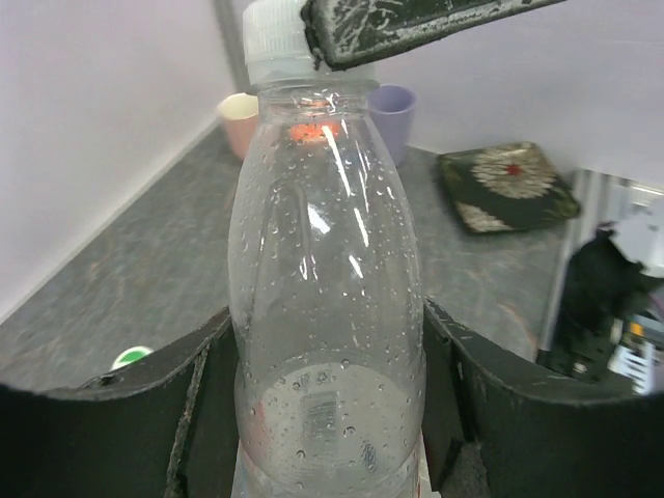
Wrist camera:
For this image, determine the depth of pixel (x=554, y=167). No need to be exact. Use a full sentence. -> The depth of pixel (x=554, y=167) is 747 mm.
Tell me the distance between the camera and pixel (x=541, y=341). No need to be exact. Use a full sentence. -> The camera depth at pixel (x=541, y=341) is 534 mm.
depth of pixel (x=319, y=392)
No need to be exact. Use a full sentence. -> By my estimate, pixel (x=319, y=392) is 95 mm from the camera.
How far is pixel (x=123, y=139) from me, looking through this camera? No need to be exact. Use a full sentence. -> Along the camera's viewing axis, pixel (x=123, y=139) is 716 mm out.
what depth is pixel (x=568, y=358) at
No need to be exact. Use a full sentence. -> Pixel (x=568, y=358) has a depth from the camera of 506 mm.
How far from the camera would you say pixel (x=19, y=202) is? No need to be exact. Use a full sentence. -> From where the picture was taken, pixel (x=19, y=202) is about 591 mm away.
